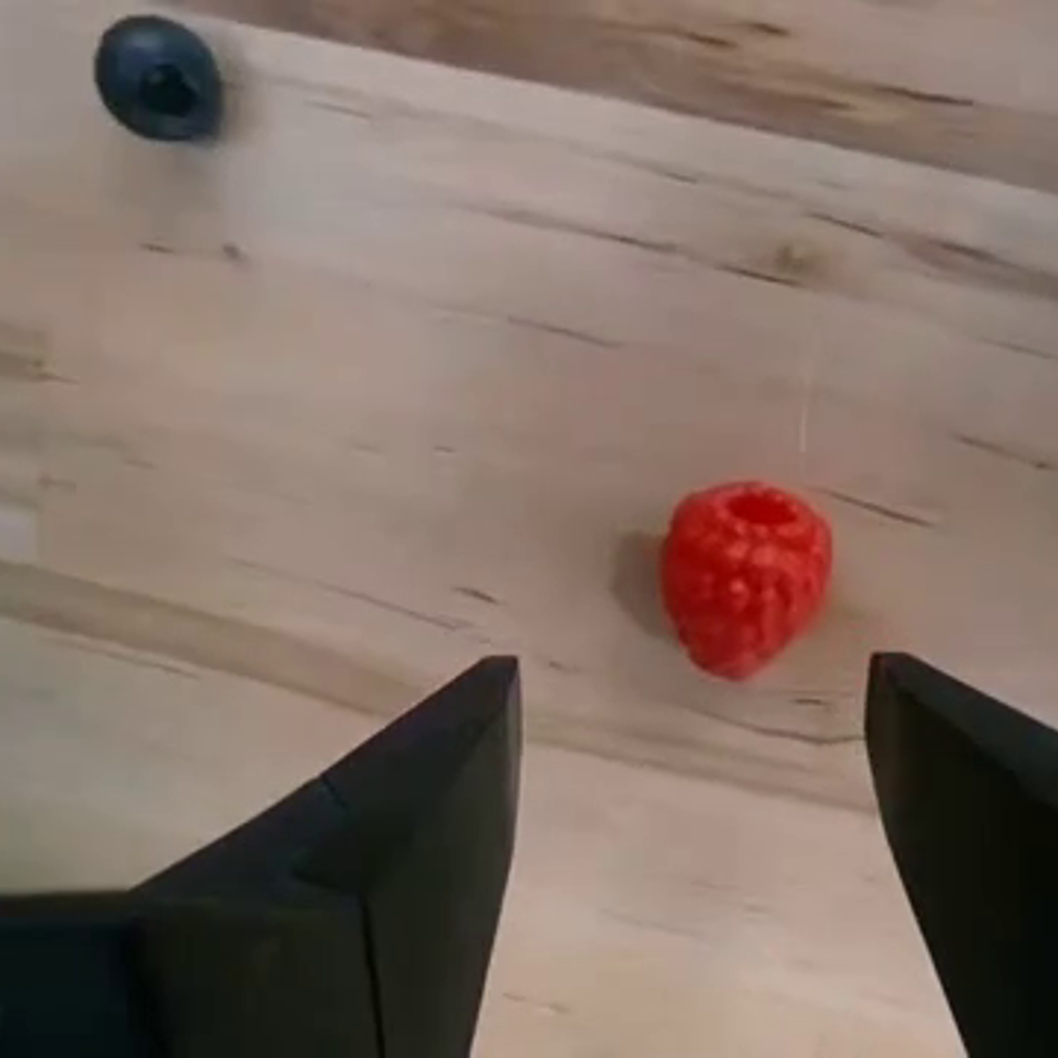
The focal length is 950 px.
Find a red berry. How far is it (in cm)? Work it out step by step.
Location: (750, 542)
Opposite edges: (746, 483), (746, 677)
Span in pixels = 677 - 483 = 194 px
Real span ~ 2.7 cm
Depth = focal length * real span / span in pixels = 950 * 2.7 / 194 = 13.2 cm
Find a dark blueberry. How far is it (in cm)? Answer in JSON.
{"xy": [157, 69], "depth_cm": 12.3}
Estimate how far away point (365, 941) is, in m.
0.06
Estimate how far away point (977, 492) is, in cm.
13.5
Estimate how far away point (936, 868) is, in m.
0.09
